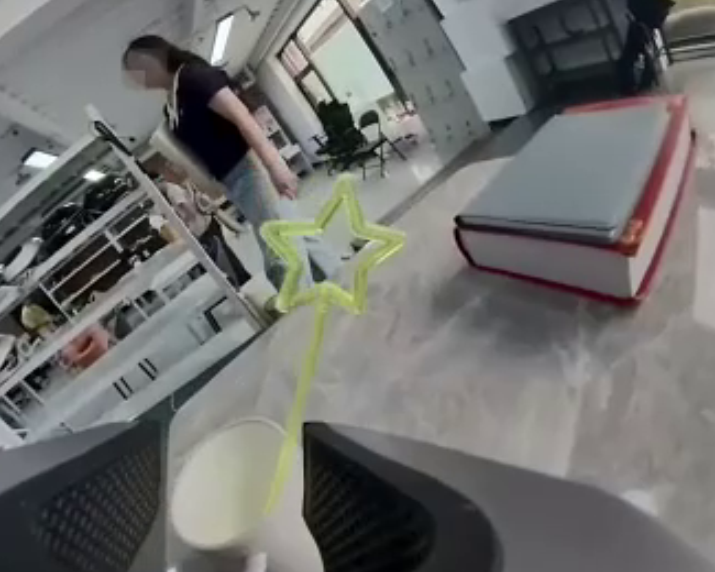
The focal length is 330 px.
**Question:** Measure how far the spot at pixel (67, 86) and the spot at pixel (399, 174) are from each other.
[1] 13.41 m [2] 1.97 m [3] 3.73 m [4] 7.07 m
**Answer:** 3

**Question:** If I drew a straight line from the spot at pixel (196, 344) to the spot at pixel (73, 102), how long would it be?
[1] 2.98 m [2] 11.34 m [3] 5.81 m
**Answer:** 1

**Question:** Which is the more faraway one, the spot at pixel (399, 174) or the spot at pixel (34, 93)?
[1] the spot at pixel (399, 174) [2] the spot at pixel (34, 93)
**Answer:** 1

